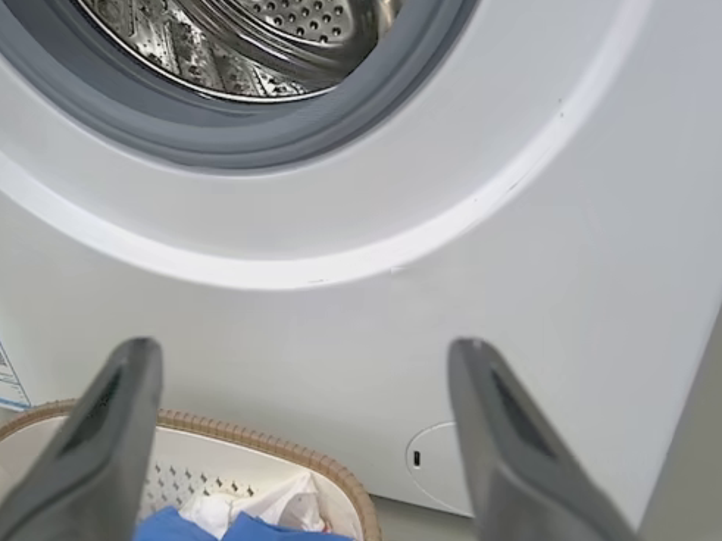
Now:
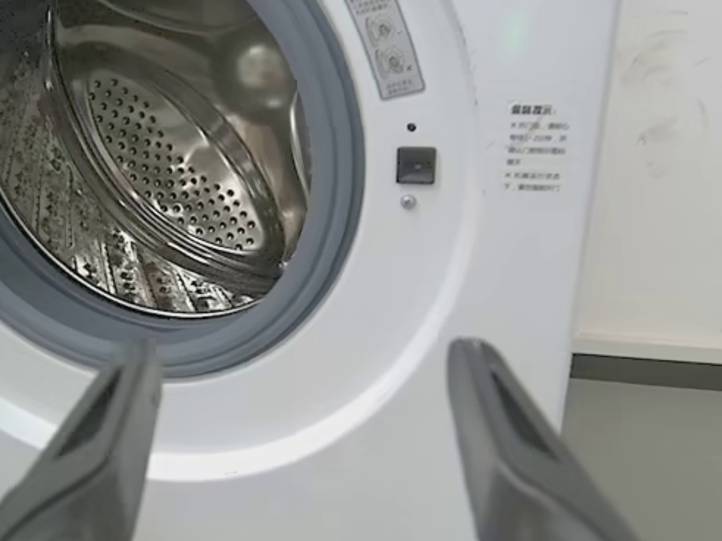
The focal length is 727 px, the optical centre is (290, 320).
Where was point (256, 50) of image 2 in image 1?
out of view
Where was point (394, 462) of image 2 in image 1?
[519, 270]
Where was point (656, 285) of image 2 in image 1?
out of view
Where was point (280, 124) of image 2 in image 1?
out of view
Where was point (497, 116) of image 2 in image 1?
out of view
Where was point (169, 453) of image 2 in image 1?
[248, 259]
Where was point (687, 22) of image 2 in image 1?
out of view
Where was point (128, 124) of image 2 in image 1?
out of view
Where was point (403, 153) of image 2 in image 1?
out of view
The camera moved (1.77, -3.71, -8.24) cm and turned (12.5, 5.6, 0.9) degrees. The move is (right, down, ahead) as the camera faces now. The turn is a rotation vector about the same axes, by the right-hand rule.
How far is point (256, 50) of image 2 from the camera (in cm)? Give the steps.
Same point in image 1: out of view, so can't triangulate
Depth by eye ≈ 79.9 cm
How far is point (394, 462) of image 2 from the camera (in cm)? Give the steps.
Same point in image 1: (519, 270)
Lens distortion: small
With the camera's turn undone = (519, 270) rotated by (-12.5, -5.6, -0.9) degrees = (445, 426)
Parallax in x = 445 - 394 = 51 px
Pixels from centre = 445 - 290 = 155 px
Depth = (focal length * move right - pixels from centre * move ahead) / parallax = (727 * 1.77 - 155 * (-8.24)) / 51 = (1286.79 - (-1277.2)) / 51 = 2563.99 / 51 = 50.3 cm
